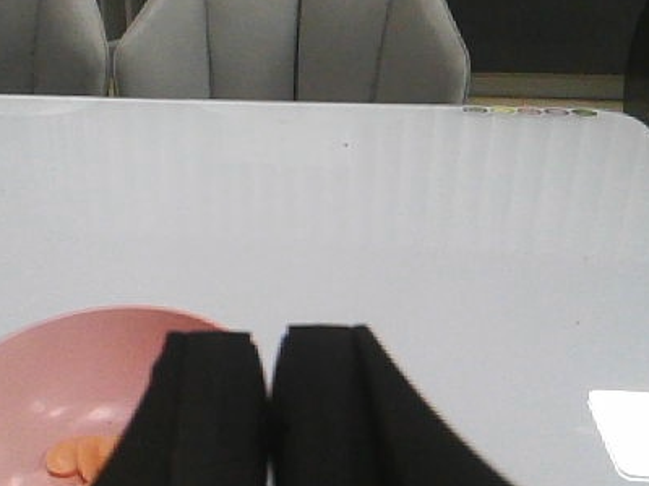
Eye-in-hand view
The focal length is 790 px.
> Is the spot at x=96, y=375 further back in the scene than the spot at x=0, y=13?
No.
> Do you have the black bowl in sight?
No.
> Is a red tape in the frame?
No.
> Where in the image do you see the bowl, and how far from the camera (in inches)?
x=46, y=425, 15.5 inches
